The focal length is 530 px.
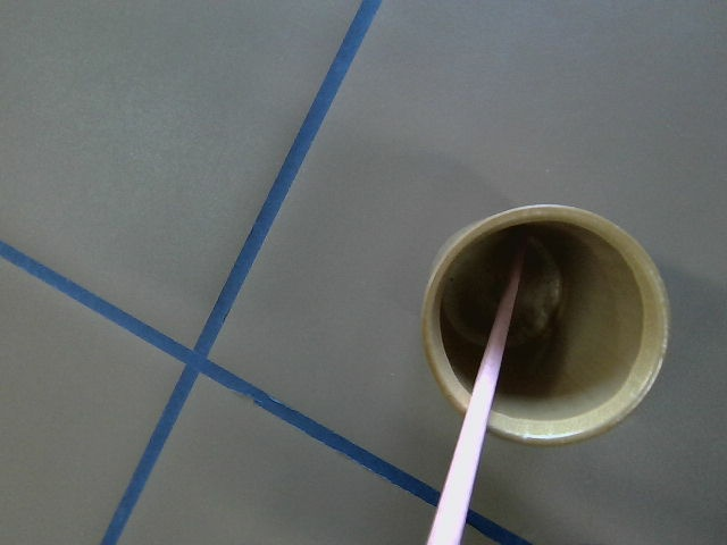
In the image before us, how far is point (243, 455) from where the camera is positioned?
1.106 ft

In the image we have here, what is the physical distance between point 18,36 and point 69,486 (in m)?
0.298

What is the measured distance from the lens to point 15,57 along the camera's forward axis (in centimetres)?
33.6

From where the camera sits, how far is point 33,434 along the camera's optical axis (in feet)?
1.166

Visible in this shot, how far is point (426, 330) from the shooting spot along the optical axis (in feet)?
0.610

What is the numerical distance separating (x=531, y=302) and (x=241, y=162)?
0.628ft

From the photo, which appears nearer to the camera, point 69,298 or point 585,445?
point 585,445

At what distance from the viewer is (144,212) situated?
33.3cm

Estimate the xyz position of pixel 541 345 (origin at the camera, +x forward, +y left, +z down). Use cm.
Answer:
(28.3, -9.5, 4.0)

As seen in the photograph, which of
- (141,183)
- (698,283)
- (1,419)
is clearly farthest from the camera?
(1,419)

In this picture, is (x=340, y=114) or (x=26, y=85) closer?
(x=340, y=114)

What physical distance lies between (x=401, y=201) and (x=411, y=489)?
0.581 feet

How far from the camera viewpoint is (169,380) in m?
0.340

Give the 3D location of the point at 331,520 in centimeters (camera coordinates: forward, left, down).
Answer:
(33.3, 2.1, 15.9)

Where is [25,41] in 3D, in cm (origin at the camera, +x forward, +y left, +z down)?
(33.5, 21.8, -14.7)

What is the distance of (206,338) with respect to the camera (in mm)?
334

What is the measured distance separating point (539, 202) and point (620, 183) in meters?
0.045

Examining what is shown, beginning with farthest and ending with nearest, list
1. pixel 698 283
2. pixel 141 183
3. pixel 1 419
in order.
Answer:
pixel 1 419
pixel 141 183
pixel 698 283

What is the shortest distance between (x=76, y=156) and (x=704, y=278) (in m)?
0.385

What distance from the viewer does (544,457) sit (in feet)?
1.024

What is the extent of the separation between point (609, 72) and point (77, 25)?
322 mm

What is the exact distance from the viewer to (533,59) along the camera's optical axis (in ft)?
0.970
